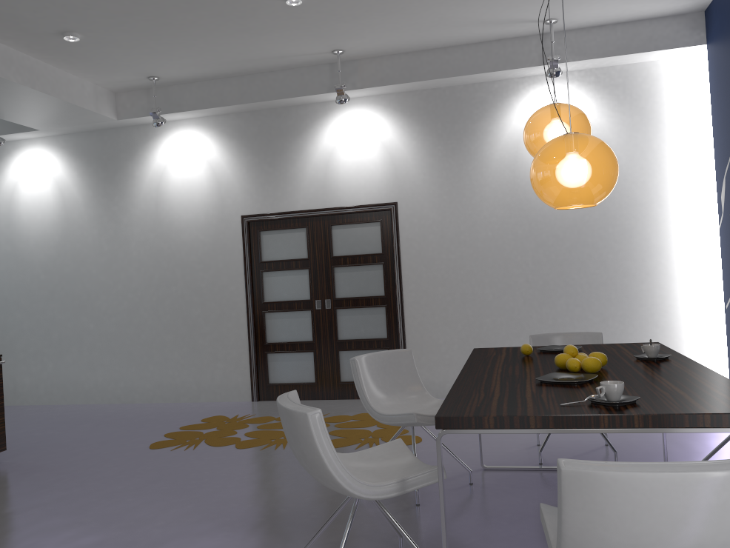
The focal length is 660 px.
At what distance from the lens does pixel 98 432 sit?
6099mm

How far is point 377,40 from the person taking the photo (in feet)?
20.1

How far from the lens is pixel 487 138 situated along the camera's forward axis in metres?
6.65

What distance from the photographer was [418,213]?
22.4 feet

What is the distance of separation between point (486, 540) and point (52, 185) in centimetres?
678

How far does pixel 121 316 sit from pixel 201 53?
3214mm

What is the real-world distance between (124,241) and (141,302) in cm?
75

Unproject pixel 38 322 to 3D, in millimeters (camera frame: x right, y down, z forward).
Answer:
(-3924, 582, 7877)

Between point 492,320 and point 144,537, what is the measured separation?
414 cm

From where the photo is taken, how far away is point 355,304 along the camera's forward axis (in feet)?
23.0

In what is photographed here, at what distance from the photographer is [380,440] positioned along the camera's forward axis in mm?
5163

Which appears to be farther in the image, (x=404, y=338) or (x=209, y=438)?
(x=404, y=338)

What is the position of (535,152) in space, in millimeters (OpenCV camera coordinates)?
(919, -652, 3534)

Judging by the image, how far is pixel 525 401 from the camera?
2465mm

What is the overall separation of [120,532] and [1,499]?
125cm

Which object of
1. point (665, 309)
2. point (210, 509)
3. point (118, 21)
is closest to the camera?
point (210, 509)

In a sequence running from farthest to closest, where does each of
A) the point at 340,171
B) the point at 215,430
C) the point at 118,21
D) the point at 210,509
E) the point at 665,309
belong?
1. the point at 340,171
2. the point at 665,309
3. the point at 215,430
4. the point at 118,21
5. the point at 210,509

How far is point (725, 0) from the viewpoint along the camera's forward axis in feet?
17.5

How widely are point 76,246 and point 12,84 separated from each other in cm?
236

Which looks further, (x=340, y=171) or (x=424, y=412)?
(x=340, y=171)

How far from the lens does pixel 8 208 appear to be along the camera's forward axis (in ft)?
26.1

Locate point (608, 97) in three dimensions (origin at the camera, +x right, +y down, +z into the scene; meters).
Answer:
(2.37, -1.72, 6.39)

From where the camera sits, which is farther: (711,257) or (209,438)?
(711,257)
